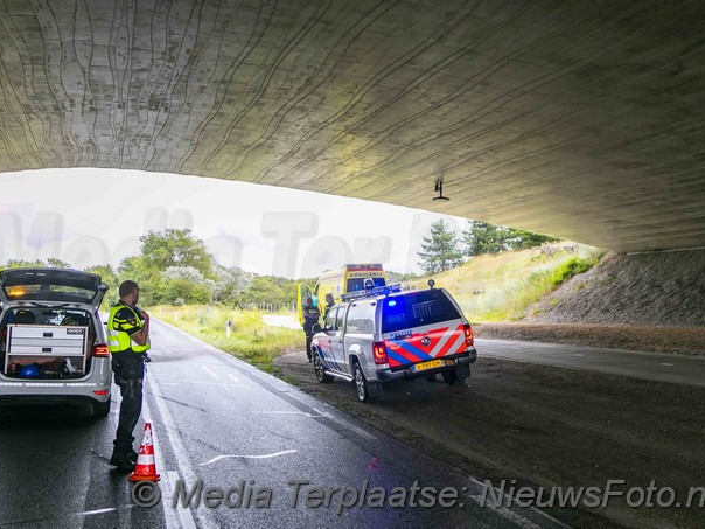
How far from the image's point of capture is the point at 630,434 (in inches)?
285

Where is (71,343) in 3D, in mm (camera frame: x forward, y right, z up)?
(7925, -4014, -1135)

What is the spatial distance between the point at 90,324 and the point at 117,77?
4.67 meters

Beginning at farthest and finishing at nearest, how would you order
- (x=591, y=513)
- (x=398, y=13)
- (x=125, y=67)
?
1. (x=125, y=67)
2. (x=398, y=13)
3. (x=591, y=513)

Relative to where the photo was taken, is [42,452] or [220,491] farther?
[42,452]

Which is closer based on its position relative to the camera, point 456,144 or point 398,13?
point 398,13

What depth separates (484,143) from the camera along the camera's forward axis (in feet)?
45.7

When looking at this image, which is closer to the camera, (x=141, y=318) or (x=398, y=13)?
(x=141, y=318)

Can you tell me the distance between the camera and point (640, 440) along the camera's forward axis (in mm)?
6943

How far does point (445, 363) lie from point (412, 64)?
5.25 metres

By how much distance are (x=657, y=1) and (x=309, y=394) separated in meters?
8.66

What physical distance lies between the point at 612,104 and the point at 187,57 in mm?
8075

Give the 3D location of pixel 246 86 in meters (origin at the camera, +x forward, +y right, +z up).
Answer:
(10.56, -2.00, 3.36)

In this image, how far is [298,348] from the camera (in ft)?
71.7

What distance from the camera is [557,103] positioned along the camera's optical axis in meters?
11.2

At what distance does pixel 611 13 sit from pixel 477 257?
173 ft

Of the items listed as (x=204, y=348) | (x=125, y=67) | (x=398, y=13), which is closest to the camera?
(x=398, y=13)

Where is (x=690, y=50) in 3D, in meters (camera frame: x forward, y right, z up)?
(8.74, 5.21, 3.30)

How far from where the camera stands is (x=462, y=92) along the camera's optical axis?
10.8 metres

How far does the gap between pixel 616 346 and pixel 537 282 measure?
18525 mm

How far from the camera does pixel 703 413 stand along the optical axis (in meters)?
8.07

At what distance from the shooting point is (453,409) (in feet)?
30.5

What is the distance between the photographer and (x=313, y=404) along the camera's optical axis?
394 inches
